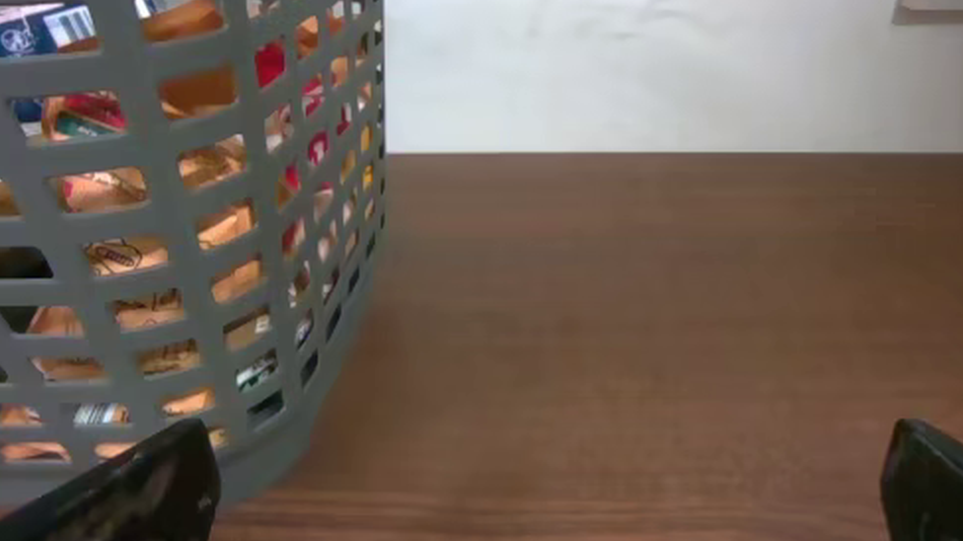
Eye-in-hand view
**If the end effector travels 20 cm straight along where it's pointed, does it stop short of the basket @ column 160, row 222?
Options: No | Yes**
No

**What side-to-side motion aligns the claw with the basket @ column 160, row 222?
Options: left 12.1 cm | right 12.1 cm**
left 12.1 cm

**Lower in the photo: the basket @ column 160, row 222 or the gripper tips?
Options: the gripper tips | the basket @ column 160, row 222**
the gripper tips

